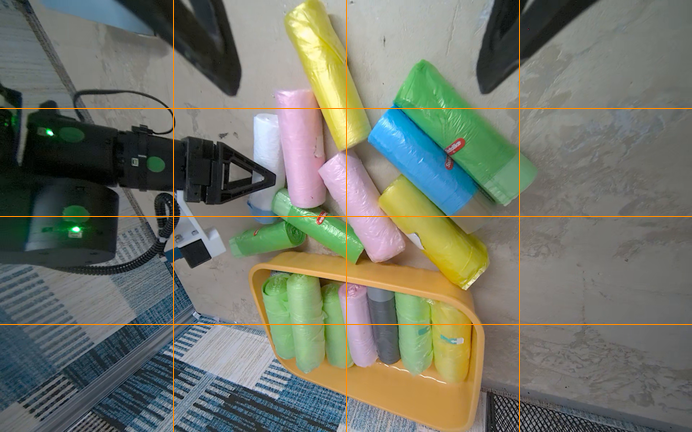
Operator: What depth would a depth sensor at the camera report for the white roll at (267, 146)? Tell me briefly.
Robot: 12.6 inches.
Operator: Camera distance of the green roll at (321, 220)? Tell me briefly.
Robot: I'd estimate 13.1 inches.
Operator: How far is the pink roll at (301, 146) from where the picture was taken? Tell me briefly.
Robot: 11.4 inches or so.
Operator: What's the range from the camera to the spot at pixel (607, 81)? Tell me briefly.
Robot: Estimated at 7.8 inches.
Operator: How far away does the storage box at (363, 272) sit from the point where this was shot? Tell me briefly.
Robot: The depth is 12.4 inches.
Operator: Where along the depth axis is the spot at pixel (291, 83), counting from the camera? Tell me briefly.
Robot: Looks like 12.0 inches.
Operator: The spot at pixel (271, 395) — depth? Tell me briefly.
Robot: 18.9 inches, roughly.
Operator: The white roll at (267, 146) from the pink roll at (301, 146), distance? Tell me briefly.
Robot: Approximately 2.5 inches.
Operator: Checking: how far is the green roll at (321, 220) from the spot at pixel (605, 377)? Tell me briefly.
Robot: 16.1 inches or so.
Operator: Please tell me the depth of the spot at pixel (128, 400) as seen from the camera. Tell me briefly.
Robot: Its depth is about 20.6 inches.
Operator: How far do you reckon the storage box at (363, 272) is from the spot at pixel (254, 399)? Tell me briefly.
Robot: 14.8 inches or so.
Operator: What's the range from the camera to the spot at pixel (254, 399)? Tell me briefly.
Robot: It's about 18.8 inches away.
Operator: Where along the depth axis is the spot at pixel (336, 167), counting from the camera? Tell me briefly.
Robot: Around 11.1 inches.
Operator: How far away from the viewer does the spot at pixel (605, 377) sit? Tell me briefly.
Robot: It's 12.0 inches away.
